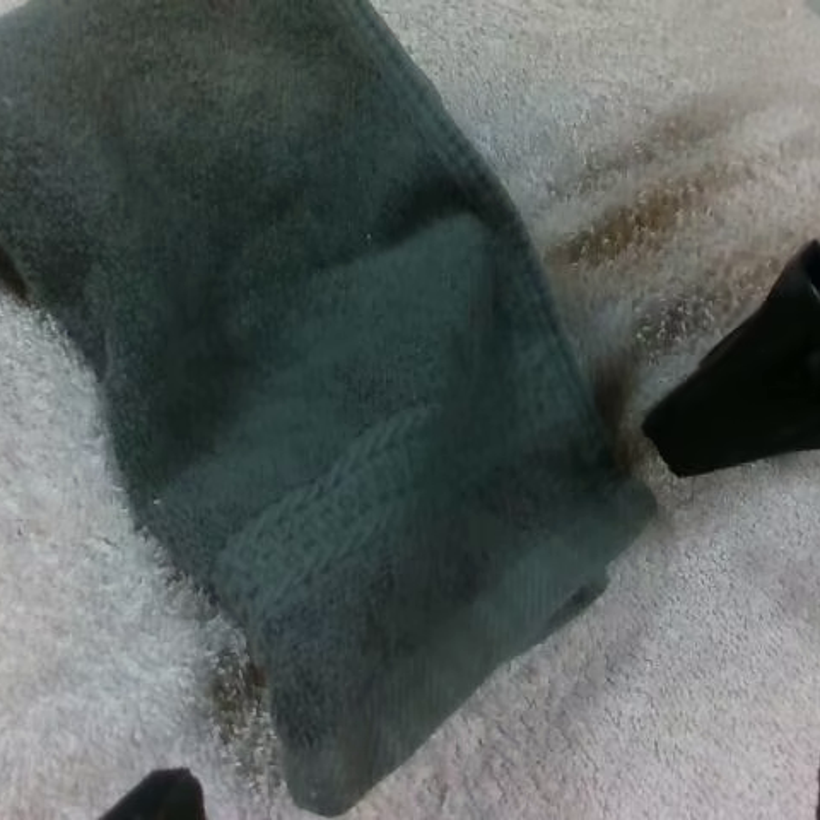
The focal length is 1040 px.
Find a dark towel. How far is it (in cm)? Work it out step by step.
Pixel: (412, 371)
Endpoints: (114, 447), (509, 203)
Span in pixels = √((509 − 114)² + (447 − 203)²) = 464 px
True span ≈ 13.7 cm
Distance = focal length × true span ÷ span in pixels = 1040 × 13.7 ÷ 464 = 30.7 cm
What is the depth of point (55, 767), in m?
0.253
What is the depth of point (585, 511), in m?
0.313
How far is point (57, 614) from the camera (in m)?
0.267
